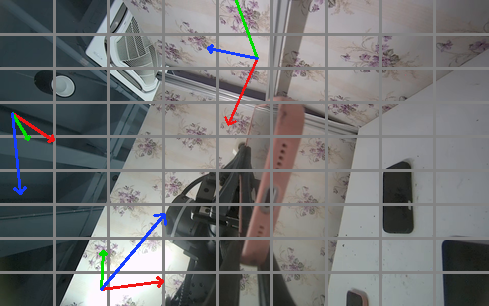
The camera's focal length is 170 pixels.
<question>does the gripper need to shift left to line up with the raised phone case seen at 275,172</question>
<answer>no</answer>
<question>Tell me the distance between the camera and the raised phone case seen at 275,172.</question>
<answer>0.064 m</answer>
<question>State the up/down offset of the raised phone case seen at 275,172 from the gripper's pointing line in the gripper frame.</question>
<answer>up 0.052 m</answer>
